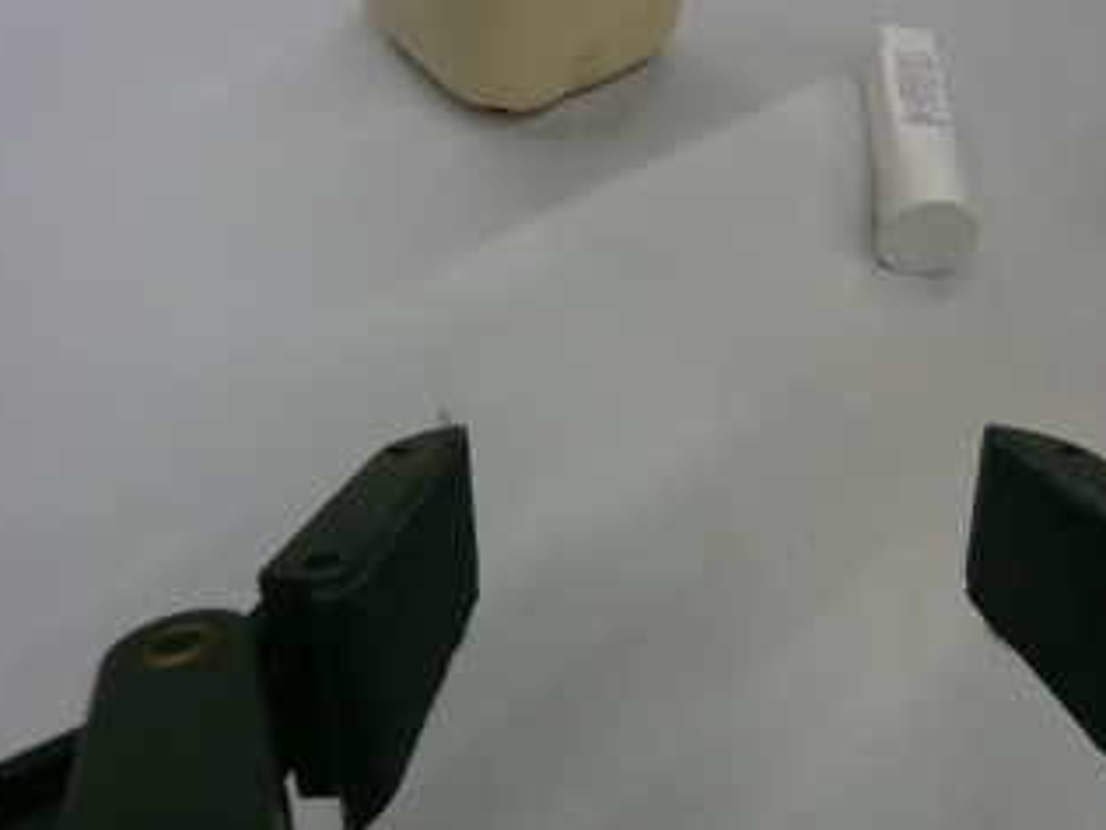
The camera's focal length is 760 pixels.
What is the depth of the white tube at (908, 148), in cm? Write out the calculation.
True span ≈ 2.2 cm
Edge pixels: (873, 151), (953, 145)
Apparent span = sqrt((953 - 873)^2 + (151 - 145)^2) = 80 px
Distance = focal length * true span / apparent span = 760 * 2.2 / 80 = 20.9 cm
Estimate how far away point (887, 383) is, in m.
0.198
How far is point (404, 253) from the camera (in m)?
0.200
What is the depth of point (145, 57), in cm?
22.5
